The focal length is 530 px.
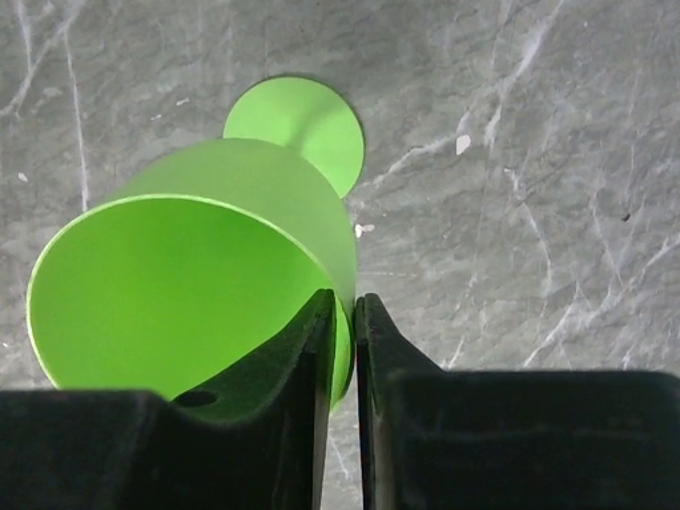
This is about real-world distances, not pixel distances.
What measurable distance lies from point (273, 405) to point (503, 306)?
0.274m

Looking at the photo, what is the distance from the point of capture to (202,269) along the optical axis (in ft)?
0.620

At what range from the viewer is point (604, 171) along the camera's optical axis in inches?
10.85

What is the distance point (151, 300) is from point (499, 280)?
210mm

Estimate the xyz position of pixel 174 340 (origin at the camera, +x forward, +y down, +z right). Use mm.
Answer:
(171, 27, -53)

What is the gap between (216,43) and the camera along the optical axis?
255 mm

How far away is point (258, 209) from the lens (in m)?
0.121

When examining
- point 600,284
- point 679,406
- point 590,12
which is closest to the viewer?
point 679,406

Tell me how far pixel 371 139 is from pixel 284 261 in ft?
0.334

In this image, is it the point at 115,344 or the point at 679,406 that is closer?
the point at 679,406

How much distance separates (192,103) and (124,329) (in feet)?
0.488

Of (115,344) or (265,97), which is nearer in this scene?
(115,344)

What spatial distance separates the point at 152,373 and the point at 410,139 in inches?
6.89

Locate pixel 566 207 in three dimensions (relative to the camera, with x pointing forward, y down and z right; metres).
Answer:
(0.286, -0.027, 0.127)

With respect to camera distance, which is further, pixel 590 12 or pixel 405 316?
pixel 405 316

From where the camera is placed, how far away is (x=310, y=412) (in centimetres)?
9.7

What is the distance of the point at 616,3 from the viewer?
23.7 cm

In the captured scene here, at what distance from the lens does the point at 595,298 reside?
1.030ft

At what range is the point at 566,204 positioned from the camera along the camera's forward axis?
28.6cm

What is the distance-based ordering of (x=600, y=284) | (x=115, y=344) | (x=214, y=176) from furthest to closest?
1. (x=600, y=284)
2. (x=115, y=344)
3. (x=214, y=176)

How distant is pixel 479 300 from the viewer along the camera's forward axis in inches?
12.49

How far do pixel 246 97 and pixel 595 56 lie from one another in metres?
0.176

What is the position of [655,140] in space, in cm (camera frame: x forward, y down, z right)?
(26.6, -6.1, 16.8)
